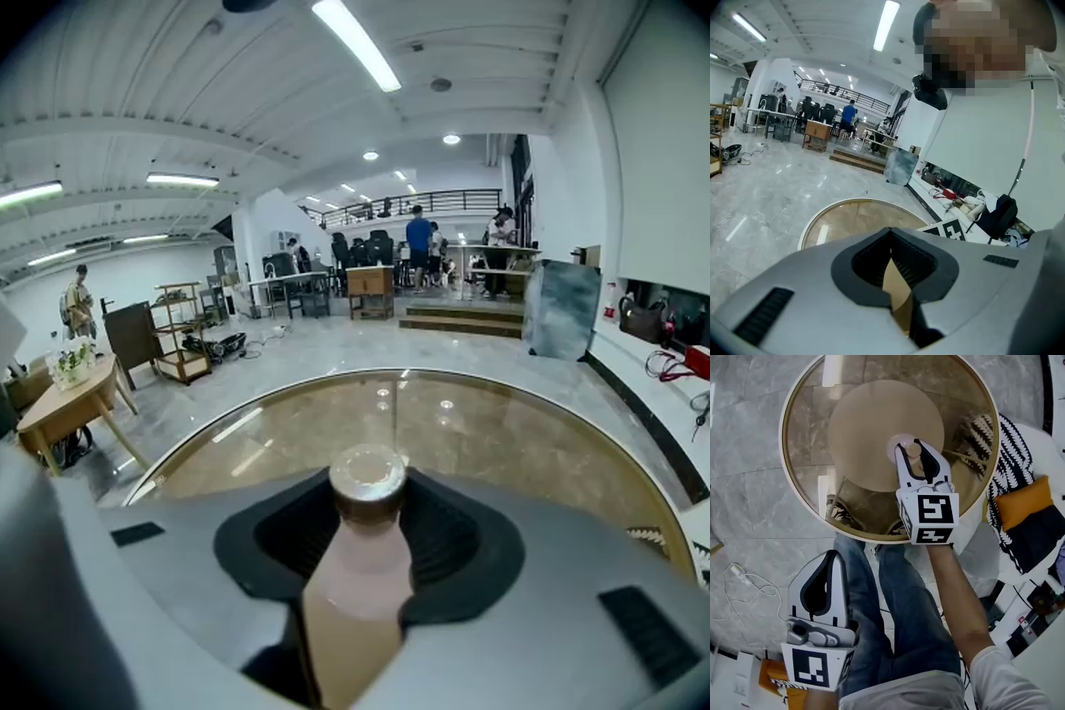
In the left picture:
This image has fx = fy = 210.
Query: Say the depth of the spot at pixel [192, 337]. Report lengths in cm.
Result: Close to 169.5 centimetres.
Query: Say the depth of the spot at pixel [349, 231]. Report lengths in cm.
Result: Close to 582.9 centimetres.
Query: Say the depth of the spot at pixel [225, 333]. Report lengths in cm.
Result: Close to 321.7 centimetres.
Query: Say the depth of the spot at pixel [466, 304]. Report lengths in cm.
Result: Close to 248.2 centimetres.
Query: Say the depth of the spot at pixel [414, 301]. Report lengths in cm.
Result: Close to 286.6 centimetres.
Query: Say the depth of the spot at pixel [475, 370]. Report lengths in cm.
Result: Close to 129.7 centimetres.
